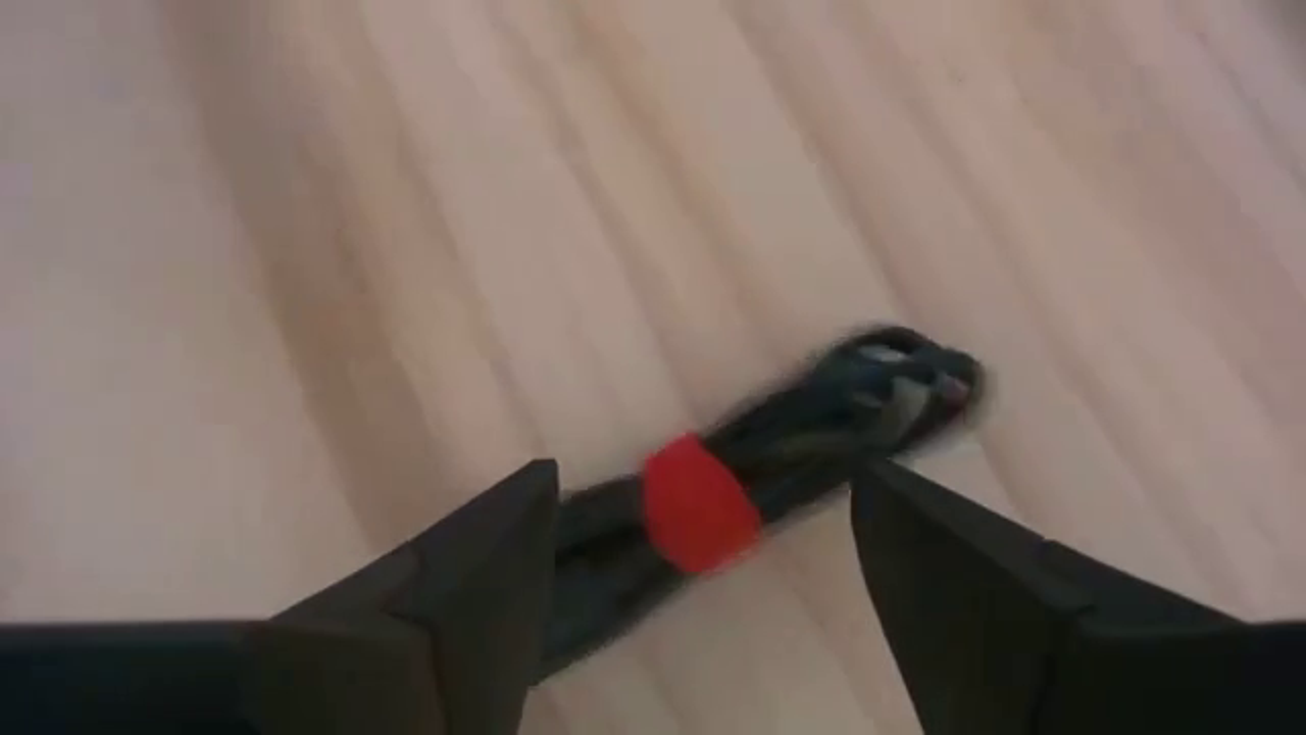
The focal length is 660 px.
[request] What's the grasp width for the red strap?
[reply] About 2.1cm
[request] depth from camera for the red strap
[reply] About 13.3cm
